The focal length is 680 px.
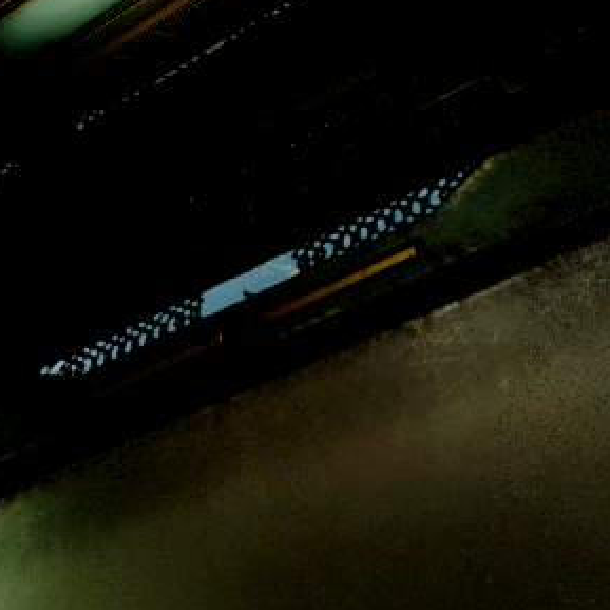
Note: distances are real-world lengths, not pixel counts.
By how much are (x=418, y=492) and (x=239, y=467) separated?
596mm

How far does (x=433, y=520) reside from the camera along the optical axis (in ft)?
6.44

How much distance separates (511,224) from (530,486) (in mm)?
759

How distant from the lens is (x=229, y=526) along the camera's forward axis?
7.31 ft

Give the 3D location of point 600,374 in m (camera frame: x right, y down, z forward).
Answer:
(0.77, 0.16, 1.92)

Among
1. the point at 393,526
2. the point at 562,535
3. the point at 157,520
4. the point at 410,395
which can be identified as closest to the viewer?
the point at 562,535

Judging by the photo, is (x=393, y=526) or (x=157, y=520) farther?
(x=157, y=520)

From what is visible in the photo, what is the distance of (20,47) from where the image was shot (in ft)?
11.7

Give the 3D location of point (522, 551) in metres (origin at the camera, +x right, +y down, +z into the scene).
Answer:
(0.52, 0.58, 1.84)

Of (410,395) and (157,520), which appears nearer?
(410,395)

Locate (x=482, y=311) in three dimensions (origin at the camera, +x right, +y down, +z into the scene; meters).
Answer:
(0.53, 0.00, 2.14)

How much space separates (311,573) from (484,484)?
54 cm

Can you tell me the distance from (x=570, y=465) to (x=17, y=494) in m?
1.98

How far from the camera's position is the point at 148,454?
2485 millimetres

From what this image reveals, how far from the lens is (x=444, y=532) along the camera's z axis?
1939mm

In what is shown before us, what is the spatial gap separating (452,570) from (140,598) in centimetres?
98

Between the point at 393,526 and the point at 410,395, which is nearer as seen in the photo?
the point at 393,526

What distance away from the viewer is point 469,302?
2167mm

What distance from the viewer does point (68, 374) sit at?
2952mm

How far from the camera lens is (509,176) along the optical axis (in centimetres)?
223

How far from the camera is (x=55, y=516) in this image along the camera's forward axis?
8.40ft

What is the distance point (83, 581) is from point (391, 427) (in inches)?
45.5

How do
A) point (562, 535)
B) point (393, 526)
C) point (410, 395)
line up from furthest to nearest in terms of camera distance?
point (410, 395) → point (393, 526) → point (562, 535)
